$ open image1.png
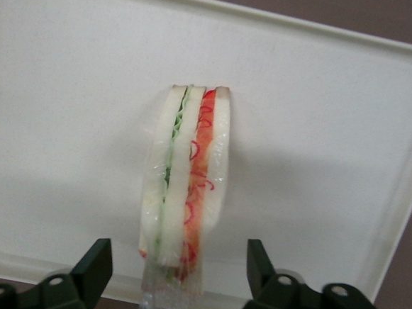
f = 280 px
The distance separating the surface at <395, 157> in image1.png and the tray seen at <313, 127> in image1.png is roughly 7 cm.
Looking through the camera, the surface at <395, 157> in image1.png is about 23 cm away.
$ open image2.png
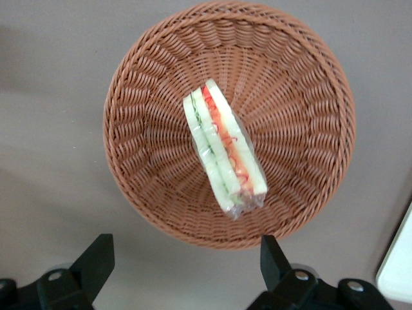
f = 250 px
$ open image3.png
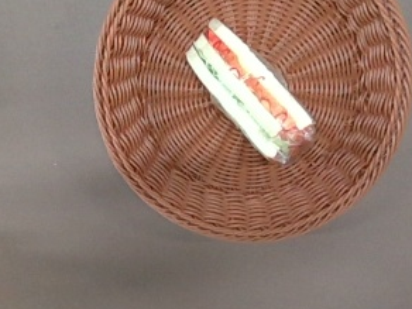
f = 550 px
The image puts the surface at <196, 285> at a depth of 61 cm.
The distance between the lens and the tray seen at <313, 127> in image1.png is 22 cm.
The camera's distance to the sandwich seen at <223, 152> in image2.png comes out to 25 cm.
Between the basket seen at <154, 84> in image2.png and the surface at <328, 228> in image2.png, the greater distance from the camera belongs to the surface at <328, 228> in image2.png.
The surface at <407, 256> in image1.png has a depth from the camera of 25 cm.
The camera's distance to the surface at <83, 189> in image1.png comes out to 24 cm.
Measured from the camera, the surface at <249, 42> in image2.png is 29 cm away.
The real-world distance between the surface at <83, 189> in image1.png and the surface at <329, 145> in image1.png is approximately 21 cm.
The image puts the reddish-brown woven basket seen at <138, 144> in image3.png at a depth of 55 cm.
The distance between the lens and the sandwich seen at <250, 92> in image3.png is 48 cm.
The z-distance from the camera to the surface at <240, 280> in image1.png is 26 cm.
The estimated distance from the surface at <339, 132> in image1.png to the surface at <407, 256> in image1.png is 13 cm.
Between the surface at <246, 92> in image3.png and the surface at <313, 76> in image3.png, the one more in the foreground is the surface at <246, 92> in image3.png.
